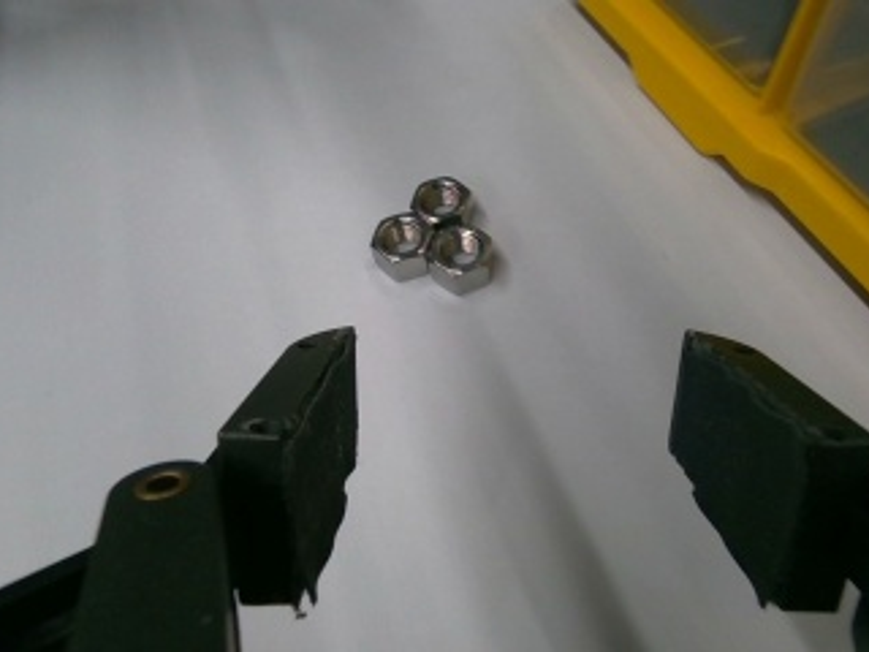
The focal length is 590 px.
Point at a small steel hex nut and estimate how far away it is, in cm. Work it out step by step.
Location: (400, 237)
Opposite edges: (401, 215), (401, 281)
Size in pixels = 281 - 215 = 66 px
True size: about 2.4 cm
Depth = focal length * true size / size in pixels = 590 * 2.4 / 66 = 21.5 cm
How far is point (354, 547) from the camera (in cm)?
16.8
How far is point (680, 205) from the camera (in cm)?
21.8
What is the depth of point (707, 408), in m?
0.091
